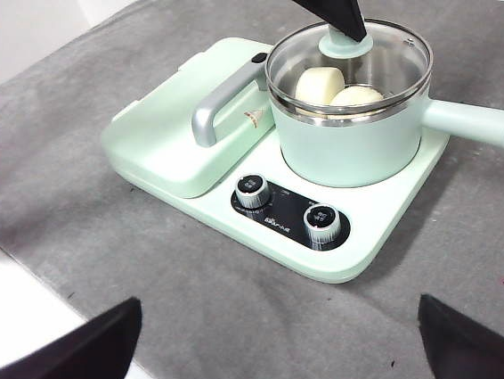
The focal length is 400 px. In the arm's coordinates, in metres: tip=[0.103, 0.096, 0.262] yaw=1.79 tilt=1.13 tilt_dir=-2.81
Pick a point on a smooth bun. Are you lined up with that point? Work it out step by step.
Smooth bun: pixel (320, 85)
Where the gripper would land if it went straight down: below the image
Offset right in the image ≈ 0.016 m
Offset up in the image ≈ 0.306 m
Image right, in the arm's axes = (cos(yaw), sin(yaw)) = (cos(1.79), sin(1.79)) = (-0.217, 0.976)
Image up, in the arm's axes = (-sin(yaw), cos(yaw)) = (-0.976, -0.217)
Move = offset right * image right + offset up * image up = 0.016 * (-0.217, 0.976) + 0.306 * (-0.976, -0.217) = (-0.302, -0.051) m
Goal = tip + move = (0.103, 0.096) + (-0.302, -0.051) = (-0.199, 0.045) m
Length of the move = sqrt((-0.302)^2 + (-0.051)^2) = 0.306 m
Lined up (within 0.02 m)? 0.306 >= 0.02, so no
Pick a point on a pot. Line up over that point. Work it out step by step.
Pot: pixel (361, 143)
Where the gripper would land if it went straight down: below the image
Offset right in the image ≈ 0.047 m
Offset up in the image ≈ 0.230 m
Image right, in the arm's axes = (cos(yaw), sin(yaw)) = (cos(1.79), sin(1.79)) = (-0.217, 0.976)
Image up, in the arm's axes = (-sin(yaw), cos(yaw)) = (-0.976, -0.217)
Move = offset right * image right + offset up * image up = 0.047 * (-0.217, 0.976) + 0.230 * (-0.976, -0.217) = (-0.235, -0.004) m
Goal = tip + move = (0.103, 0.096) + (-0.235, -0.004) = (-0.132, 0.092) m
Length of the move = sqrt((-0.235)^2 + (-0.004)^2) = 0.235 m
Lined up before the move (within 0.02 m)? 0.235 >= 0.02, so no
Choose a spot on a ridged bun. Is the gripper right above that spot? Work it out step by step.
Ridged bun: pixel (356, 95)
Where the gripper would land if it went straight down: below the image
Offset right in the image ≈ 0.049 m
Offset up in the image ≈ 0.290 m
Image right, in the arm's axes = (cos(yaw), sin(yaw)) = (cos(1.79), sin(1.79)) = (-0.217, 0.976)
Image up, in the arm's axes = (-sin(yaw), cos(yaw)) = (-0.976, -0.217)
Move = offset right * image right + offset up * image up = 0.049 * (-0.217, 0.976) + 0.290 * (-0.976, -0.217) = (-0.294, -0.015) m
Goal = tip + move = (0.103, 0.096) + (-0.294, -0.015) = (-0.191, 0.081) m
Length of the move = sqrt((-0.294)^2 + (-0.015)^2) = 0.294 m
Lined up (within 0.02 m)? 0.294 >= 0.02, so no
